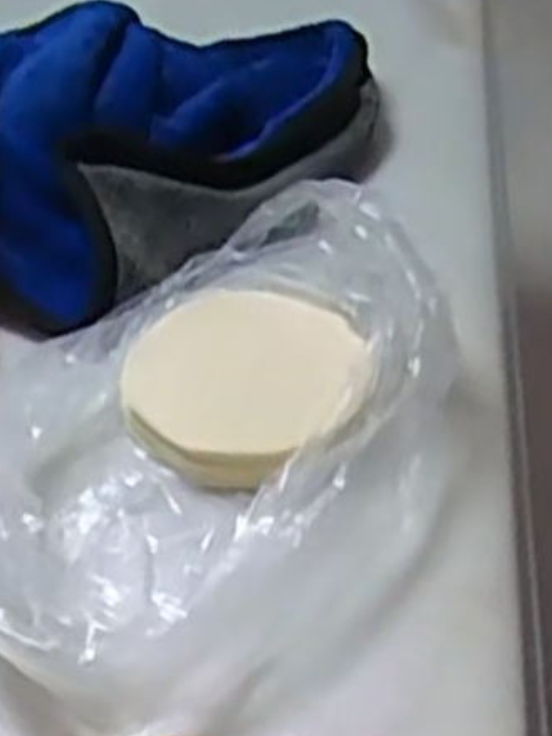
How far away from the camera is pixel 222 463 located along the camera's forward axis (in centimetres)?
41.4

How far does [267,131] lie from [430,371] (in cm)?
14.2

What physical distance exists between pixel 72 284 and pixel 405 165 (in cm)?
17.0

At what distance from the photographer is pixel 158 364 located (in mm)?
439

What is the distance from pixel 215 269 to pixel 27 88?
0.12 meters

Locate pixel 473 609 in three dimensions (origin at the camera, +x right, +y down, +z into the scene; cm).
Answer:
(5.6, 6.8, 38.5)

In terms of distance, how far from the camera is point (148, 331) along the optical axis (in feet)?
1.48

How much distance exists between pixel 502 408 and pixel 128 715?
171 millimetres

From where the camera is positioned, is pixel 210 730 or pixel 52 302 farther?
pixel 52 302

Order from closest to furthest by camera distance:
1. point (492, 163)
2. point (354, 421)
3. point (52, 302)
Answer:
point (354, 421) → point (52, 302) → point (492, 163)

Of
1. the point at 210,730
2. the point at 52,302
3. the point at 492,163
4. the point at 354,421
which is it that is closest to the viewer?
the point at 210,730

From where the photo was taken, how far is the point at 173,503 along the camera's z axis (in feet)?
1.35

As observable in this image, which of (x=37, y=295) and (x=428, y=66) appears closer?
(x=37, y=295)

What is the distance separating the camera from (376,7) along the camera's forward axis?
2.046 ft

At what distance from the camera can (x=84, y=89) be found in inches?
20.60

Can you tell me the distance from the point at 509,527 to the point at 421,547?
3.4cm

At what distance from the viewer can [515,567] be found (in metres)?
0.40

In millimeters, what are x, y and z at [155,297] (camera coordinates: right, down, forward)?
(-43, -25, 461)

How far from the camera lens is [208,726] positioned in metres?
0.36

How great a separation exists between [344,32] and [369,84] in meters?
0.03

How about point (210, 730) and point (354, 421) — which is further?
point (354, 421)

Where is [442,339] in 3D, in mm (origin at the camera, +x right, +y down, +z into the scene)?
(56, -10, 451)

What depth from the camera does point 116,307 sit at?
0.46 meters
